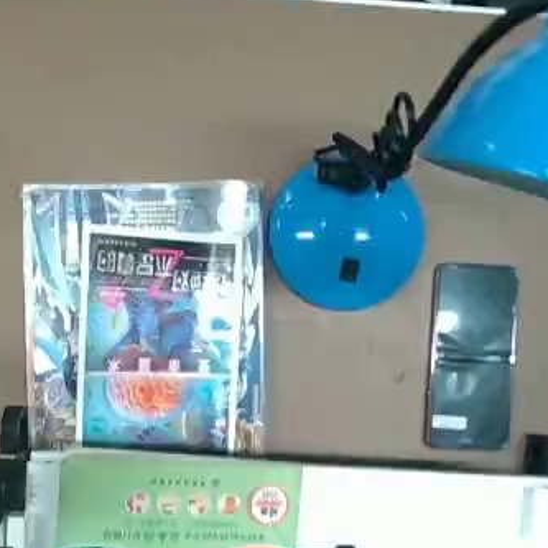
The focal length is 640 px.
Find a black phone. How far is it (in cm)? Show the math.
Location: (474, 356)
Endpoints: (466, 450), (478, 263)
Size in the image = sqrt((478 - 466)^2 + (450 - 263)^2) = 187 px
True size: about 17.0 cm
Depth = focal length * true size / size in the image = 640 * 17.0 / 187 = 58.2 cm
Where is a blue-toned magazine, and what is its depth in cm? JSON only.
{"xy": [142, 315], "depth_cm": 54.9}
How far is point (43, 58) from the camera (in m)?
0.57
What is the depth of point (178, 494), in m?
0.43
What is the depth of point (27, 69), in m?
0.57
